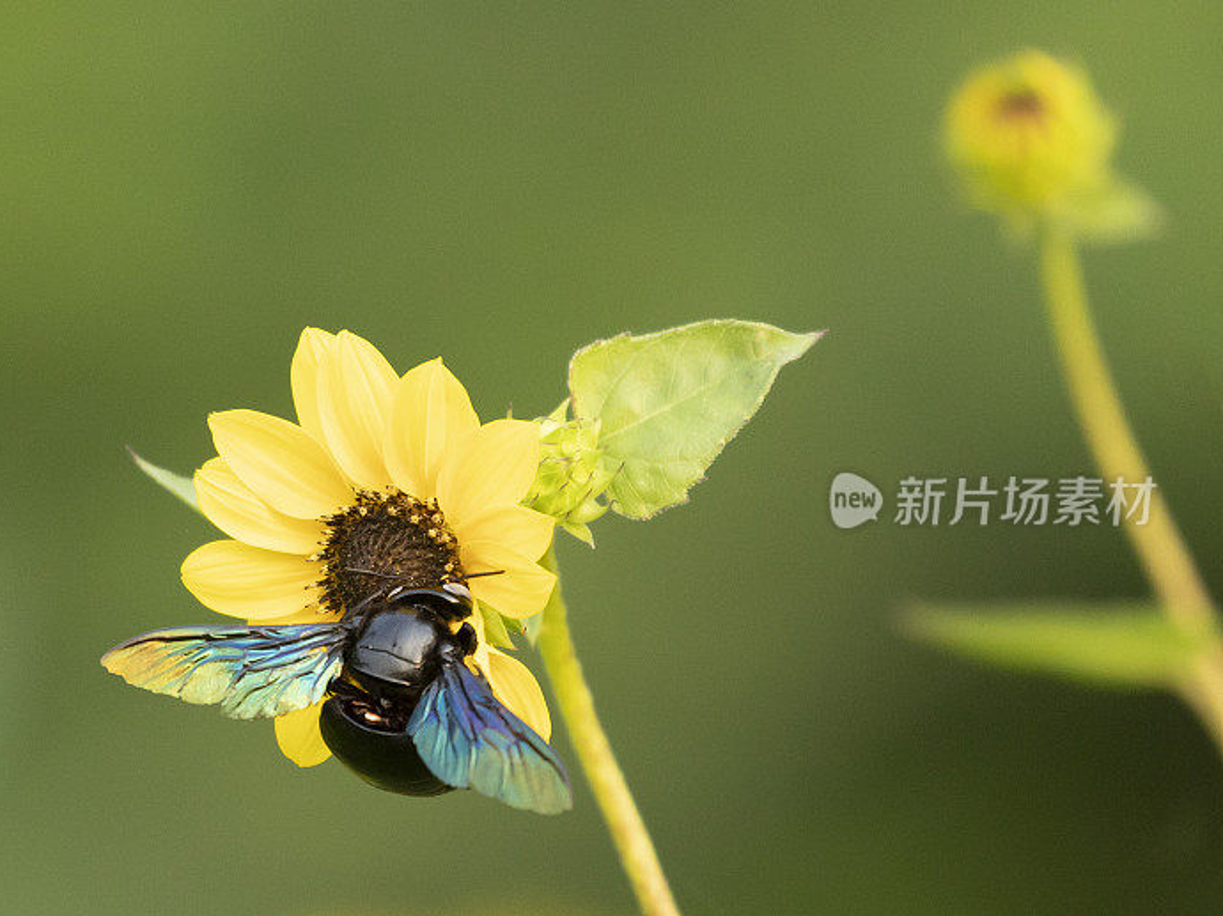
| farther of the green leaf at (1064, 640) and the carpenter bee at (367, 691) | The green leaf |
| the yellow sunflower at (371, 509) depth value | 8.1in |
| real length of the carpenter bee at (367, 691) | 1.7in |
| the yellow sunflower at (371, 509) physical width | 1.6in |
